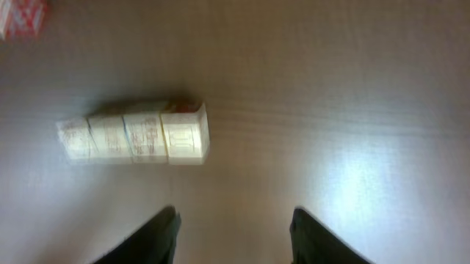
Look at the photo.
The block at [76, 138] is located 6.9 inches from the end effector's fingertips.
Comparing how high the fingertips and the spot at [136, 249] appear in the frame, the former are higher.
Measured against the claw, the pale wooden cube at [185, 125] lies left.
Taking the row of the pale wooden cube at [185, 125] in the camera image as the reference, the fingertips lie below it.
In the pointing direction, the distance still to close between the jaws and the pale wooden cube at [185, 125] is 3.8 inches.
